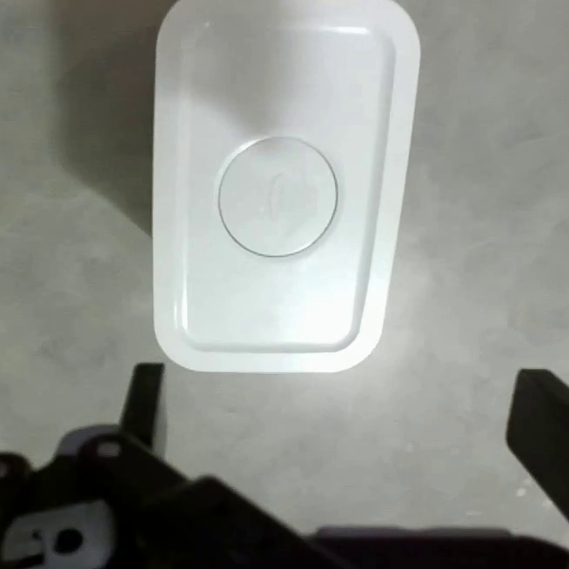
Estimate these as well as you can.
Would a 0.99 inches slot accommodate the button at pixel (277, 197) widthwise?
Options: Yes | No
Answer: No
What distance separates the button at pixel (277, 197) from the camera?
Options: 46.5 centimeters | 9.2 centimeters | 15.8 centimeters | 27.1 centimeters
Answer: 27.1 centimeters
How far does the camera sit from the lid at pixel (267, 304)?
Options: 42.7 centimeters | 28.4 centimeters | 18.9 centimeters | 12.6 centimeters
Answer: 28.4 centimeters
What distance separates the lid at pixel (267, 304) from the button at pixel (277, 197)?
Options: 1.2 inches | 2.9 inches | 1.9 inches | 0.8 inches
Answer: 1.9 inches
